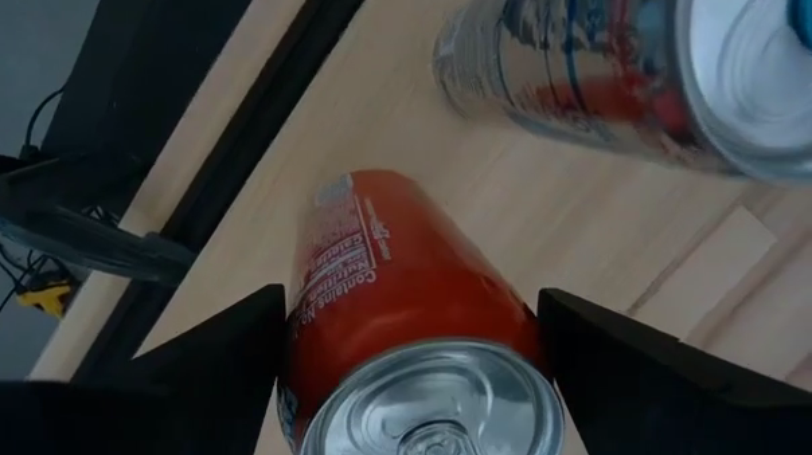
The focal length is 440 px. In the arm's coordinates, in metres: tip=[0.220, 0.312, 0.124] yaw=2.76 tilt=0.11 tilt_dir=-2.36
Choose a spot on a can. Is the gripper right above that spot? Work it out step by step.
Can: at (416, 392)
Spot straight below the gripper: (424, 310)
Error right in the image: about -0.006 m
Error up in the image: about -0.002 m
Image right, in the arm's axes = (cos(yaw), sin(yaw)) = (cos(2.76), sin(2.76)) = (-0.928, 0.372)
Image up, in the arm's axes = (-sin(yaw), cos(yaw)) = (-0.372, -0.928)
Move = error right * image right + error up * image up = -0.006 * (-0.928, 0.372) + (-0.002) * (-0.372, -0.928) = (0.006, 0.000) m
New position = tip + move = (0.220, 0.312) + (0.006, 0.000) = (0.226, 0.312) m
Length of the move = sqrt(0.006^2 + 0.000^2) = 0.006 m
Lined up (within 0.02 m)? 0.006 < 0.02, so yes
